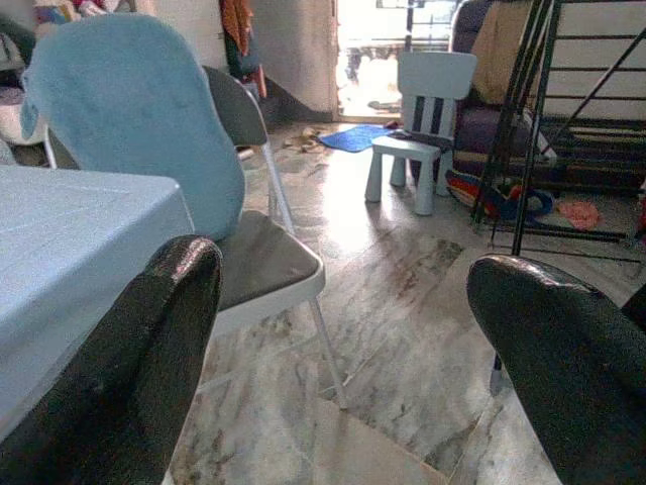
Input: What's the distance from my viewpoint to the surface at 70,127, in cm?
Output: About 72.0 cm.
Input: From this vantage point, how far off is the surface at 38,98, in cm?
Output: About 70.2 cm.
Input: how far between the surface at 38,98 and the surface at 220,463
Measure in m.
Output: About 0.778 m.
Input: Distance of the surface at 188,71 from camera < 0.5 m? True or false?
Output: False.
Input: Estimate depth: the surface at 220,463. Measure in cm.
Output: About 85.9 cm.
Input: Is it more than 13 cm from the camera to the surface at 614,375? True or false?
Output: False.
